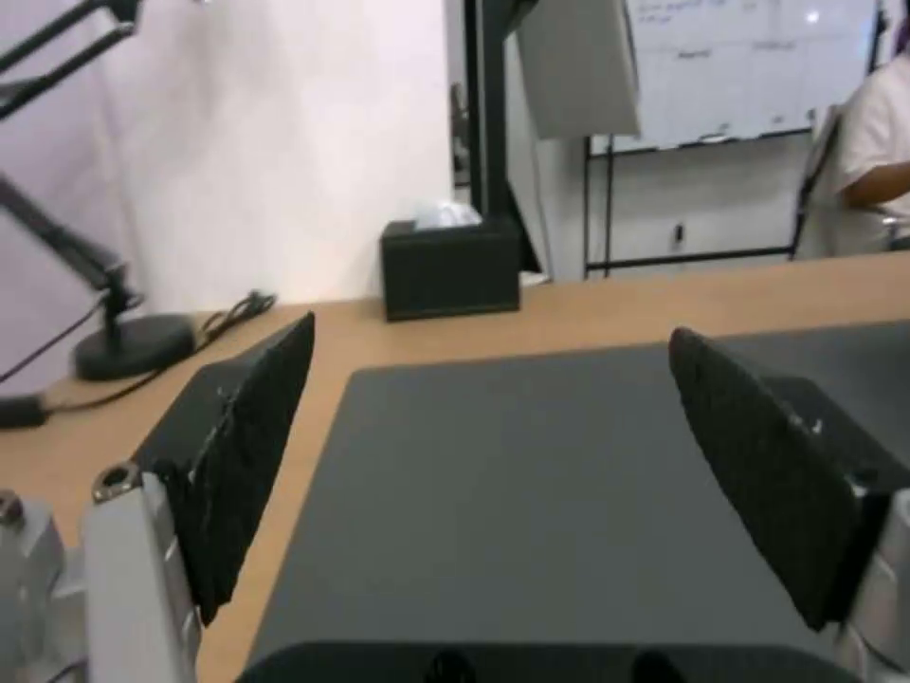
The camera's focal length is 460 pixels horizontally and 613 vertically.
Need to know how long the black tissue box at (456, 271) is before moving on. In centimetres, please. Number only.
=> 19.6
